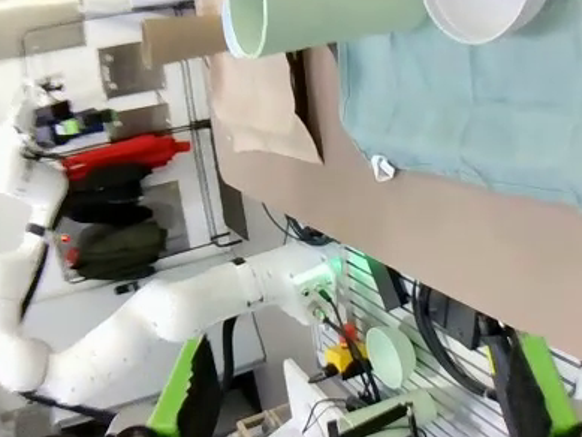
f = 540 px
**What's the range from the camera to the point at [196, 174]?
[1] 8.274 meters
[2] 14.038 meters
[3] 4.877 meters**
[3] 4.877 meters

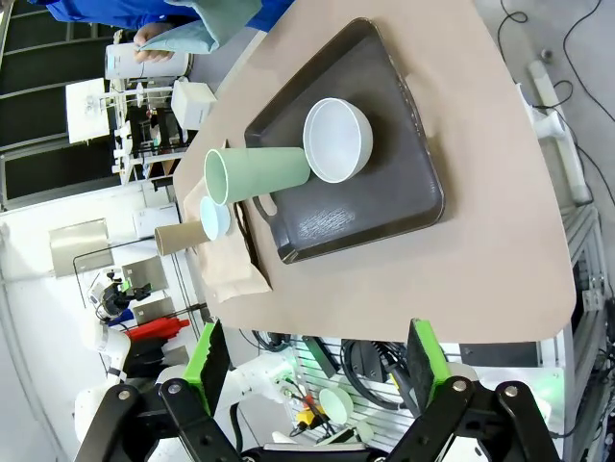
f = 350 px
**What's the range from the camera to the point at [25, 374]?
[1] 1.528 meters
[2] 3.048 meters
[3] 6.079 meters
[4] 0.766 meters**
[2] 3.048 meters

